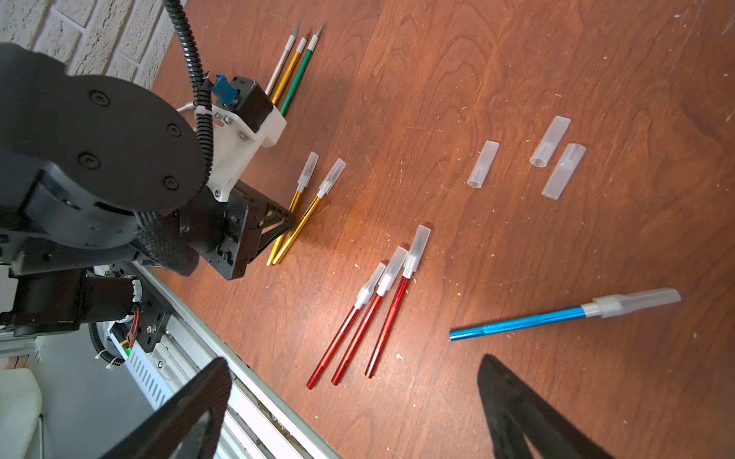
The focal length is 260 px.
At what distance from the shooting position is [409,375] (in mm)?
228

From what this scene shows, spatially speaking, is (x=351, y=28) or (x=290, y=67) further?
(x=290, y=67)

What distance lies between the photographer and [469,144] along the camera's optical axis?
242 millimetres

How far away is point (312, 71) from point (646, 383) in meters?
0.418

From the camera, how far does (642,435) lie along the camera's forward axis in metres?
0.164

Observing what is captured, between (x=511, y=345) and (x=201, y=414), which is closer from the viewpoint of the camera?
(x=201, y=414)

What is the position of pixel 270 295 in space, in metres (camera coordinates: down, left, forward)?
(0.078, 0.101, 0.308)

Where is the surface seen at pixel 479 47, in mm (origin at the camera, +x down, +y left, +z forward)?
(-164, -123, 254)

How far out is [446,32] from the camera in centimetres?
27.2

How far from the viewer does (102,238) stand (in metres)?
0.130

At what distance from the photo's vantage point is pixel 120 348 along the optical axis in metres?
0.409

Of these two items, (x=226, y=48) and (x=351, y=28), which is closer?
(x=351, y=28)

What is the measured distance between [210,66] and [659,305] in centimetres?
62.9

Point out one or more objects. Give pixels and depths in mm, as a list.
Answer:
- blue knife [517, 324]: 196 mm
- green knife [299, 75]: 350 mm
- red knives [363, 330]: 247 mm

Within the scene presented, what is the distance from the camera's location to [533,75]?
0.229 meters

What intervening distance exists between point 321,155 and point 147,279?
1.164 ft

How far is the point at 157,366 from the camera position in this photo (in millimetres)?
361

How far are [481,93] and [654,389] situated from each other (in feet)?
0.791
